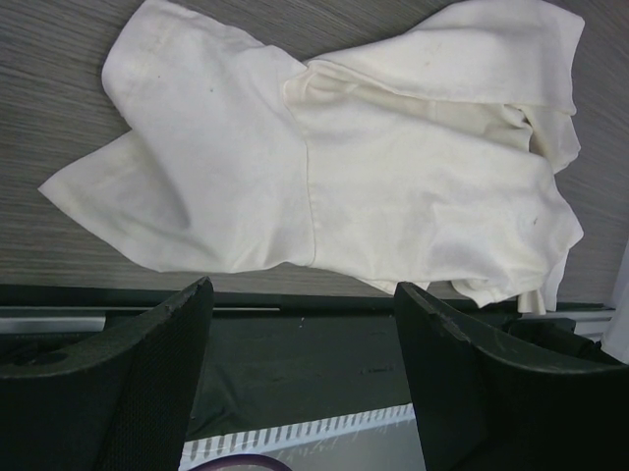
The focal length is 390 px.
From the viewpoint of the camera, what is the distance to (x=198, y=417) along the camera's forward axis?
30.1cm

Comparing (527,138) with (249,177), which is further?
(527,138)

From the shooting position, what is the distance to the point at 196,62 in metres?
0.228

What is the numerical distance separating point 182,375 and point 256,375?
0.740 ft

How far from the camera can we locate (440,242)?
380mm

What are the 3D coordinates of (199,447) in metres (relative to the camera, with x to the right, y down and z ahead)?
(-0.093, 0.169, 0.306)

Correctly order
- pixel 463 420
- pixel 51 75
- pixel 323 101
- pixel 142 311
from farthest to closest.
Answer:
pixel 323 101 → pixel 142 311 → pixel 51 75 → pixel 463 420

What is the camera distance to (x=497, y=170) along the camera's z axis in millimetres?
394

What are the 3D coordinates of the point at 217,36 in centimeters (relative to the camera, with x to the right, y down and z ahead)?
(-5.9, -12.1, 23.0)

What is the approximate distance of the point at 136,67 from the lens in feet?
0.707

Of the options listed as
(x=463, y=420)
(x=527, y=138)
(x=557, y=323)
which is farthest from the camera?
(x=557, y=323)

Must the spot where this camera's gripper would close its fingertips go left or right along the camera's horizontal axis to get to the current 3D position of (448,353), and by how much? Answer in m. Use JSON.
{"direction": "right", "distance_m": 0.035}

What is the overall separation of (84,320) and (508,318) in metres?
0.496

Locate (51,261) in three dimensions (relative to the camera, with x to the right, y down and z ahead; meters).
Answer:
(-0.159, 0.014, 0.230)

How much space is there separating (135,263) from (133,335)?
0.185 m

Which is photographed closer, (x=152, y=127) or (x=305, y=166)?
(x=152, y=127)

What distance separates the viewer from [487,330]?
93 mm

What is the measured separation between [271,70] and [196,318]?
0.601ft

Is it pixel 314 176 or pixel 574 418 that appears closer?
pixel 574 418

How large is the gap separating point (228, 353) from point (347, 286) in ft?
0.399

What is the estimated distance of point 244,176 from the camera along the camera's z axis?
0.255 meters

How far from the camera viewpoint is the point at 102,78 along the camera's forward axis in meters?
0.213

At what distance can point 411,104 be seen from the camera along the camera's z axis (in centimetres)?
34.2

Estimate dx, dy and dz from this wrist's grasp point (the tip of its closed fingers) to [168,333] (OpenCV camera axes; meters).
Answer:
(-0.035, 0.006, -0.050)

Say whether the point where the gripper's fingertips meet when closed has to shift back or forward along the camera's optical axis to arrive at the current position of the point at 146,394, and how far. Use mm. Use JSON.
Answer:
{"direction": "back", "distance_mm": 63}

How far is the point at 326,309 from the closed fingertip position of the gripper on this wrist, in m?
0.212

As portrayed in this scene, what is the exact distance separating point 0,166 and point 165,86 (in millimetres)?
99
